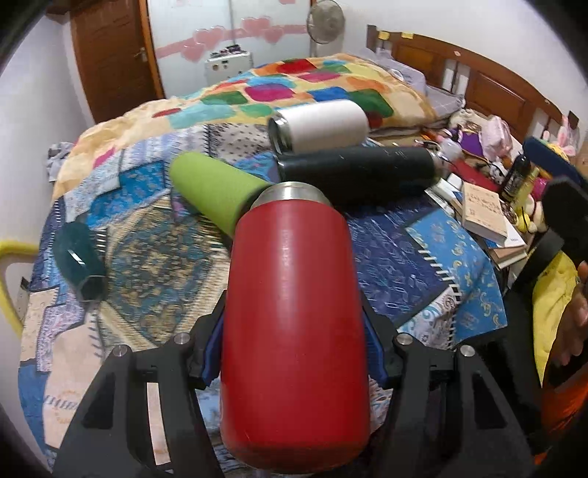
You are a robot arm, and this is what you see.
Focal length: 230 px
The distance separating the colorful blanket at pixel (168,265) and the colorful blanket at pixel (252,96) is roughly 64.4 cm.
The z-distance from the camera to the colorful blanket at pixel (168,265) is 21.7 cm.
